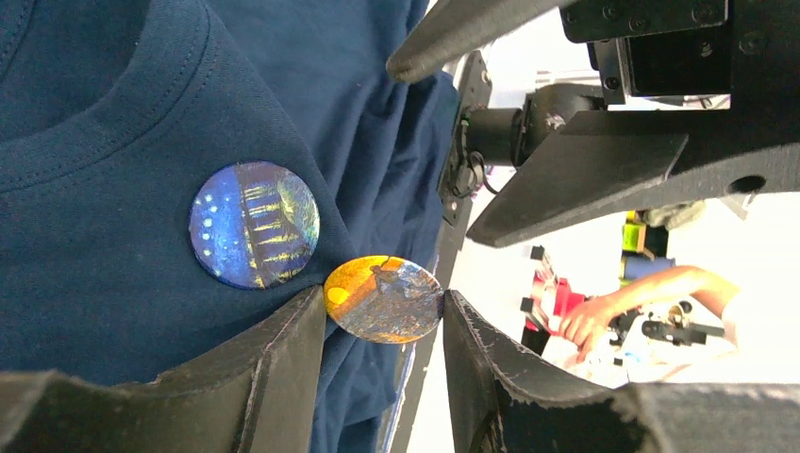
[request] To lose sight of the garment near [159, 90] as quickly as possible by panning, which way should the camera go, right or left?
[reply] Right
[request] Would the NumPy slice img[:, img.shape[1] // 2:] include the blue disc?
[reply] No
